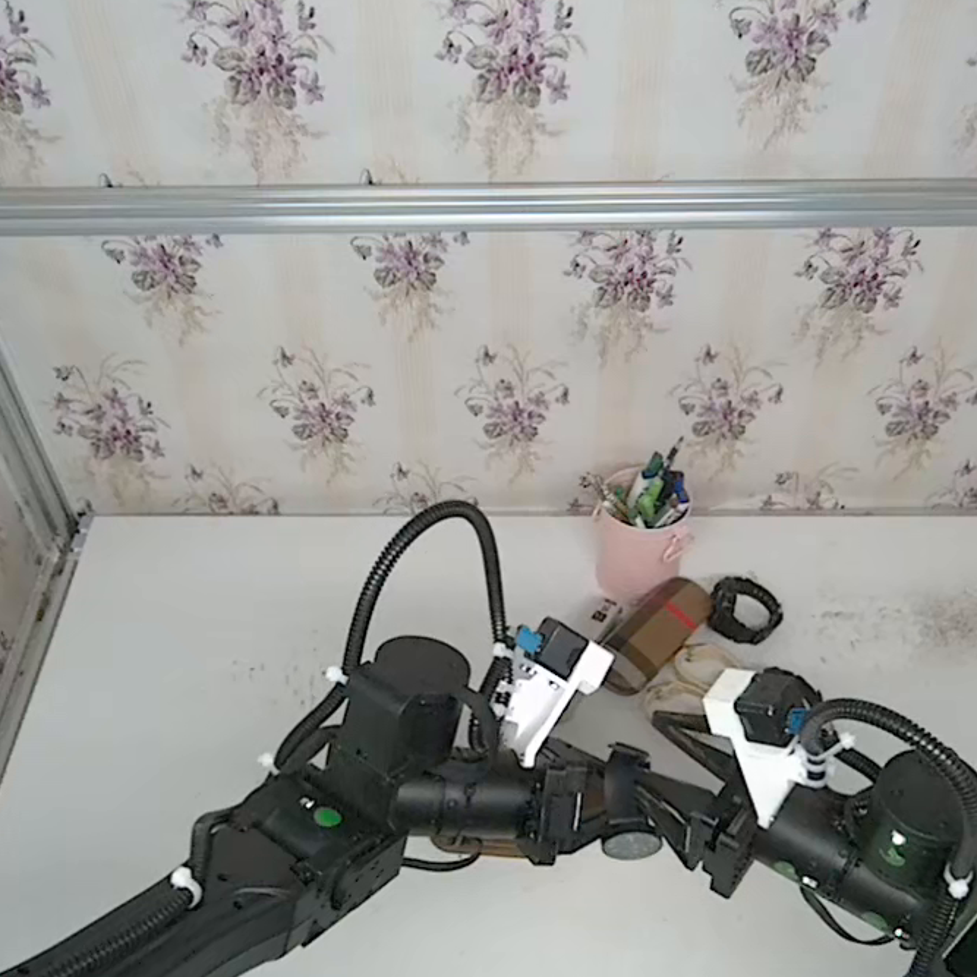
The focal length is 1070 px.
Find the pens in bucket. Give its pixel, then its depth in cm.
(658, 495), 107.2 cm
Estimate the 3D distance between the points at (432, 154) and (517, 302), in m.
0.167
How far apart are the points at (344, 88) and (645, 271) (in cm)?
32.2
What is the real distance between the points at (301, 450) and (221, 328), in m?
0.160
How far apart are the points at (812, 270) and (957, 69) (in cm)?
20.6
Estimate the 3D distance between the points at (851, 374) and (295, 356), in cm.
58.2
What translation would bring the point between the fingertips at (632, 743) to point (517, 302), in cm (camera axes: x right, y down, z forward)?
-8.2, -39.6, 37.0
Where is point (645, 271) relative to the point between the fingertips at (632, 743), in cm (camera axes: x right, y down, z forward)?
4.3, -42.0, 35.1
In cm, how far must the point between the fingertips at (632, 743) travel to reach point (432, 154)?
57.8
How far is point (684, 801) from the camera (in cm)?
63.1
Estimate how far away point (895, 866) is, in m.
0.564
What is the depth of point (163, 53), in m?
0.877
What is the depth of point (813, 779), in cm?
60.6
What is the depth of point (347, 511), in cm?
124.3
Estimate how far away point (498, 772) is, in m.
0.662
